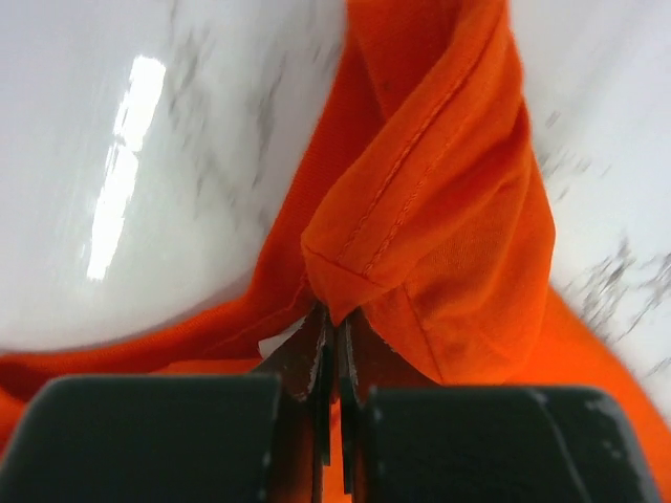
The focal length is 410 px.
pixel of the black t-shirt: no black t-shirt in this image
